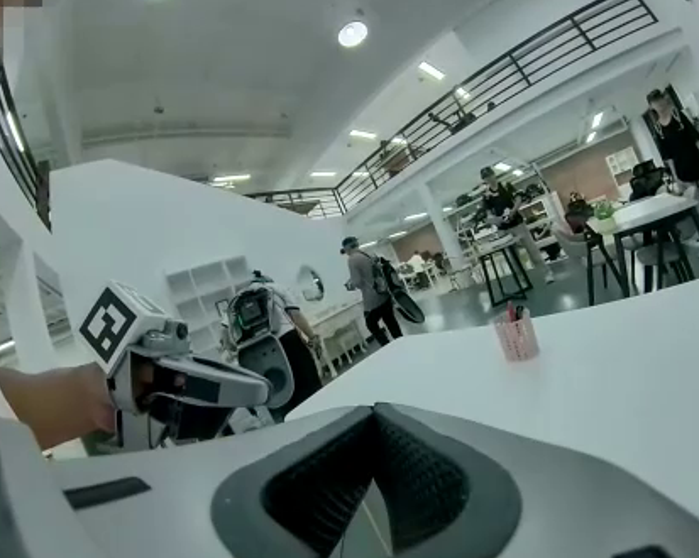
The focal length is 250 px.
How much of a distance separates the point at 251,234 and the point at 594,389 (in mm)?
3632

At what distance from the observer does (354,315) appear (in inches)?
154.79

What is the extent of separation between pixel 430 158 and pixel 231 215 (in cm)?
369.2

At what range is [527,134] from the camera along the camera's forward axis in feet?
12.127

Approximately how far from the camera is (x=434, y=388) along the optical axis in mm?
571

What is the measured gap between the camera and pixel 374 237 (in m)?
5.976

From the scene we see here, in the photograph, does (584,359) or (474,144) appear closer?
(584,359)

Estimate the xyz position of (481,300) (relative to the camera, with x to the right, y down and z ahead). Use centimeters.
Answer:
(201.0, 33.0, 357.8)

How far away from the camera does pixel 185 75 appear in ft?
11.672

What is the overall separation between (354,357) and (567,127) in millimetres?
6002

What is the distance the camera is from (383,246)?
19.826 feet

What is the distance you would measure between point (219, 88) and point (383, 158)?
3.790 metres

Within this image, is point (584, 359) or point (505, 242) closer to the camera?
point (584, 359)

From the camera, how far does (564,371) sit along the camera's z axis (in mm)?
371

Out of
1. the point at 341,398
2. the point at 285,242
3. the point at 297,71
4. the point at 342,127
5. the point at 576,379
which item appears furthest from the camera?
the point at 342,127

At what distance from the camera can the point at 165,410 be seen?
210 millimetres

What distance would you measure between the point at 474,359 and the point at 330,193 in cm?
634.6

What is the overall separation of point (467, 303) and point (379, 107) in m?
4.674

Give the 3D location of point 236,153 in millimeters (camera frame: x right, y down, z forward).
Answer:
(-2933, -3176, 5922)

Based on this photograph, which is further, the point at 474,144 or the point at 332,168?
the point at 332,168

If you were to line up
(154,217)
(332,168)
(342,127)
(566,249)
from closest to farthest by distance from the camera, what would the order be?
(566,249), (154,217), (342,127), (332,168)

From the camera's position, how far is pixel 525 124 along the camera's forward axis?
10.744ft

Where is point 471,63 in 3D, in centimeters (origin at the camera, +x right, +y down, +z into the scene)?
(219.5, -410.3, 360.2)
